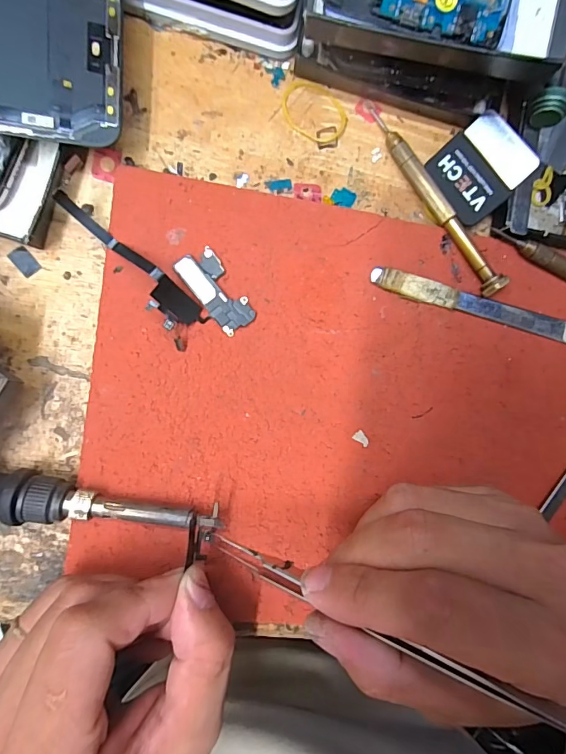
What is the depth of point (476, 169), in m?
0.205
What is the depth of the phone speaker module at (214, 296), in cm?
19.9
